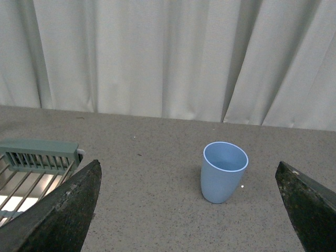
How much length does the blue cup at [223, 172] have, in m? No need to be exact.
I'd say 0.12 metres.
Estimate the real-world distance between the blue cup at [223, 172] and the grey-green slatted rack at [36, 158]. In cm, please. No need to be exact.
Approximately 44 centimetres.
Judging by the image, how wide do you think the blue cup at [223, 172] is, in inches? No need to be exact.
Probably around 3 inches.
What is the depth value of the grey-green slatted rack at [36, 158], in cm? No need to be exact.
Around 51 centimetres.
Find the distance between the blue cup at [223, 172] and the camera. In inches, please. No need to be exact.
I'd say 13 inches.
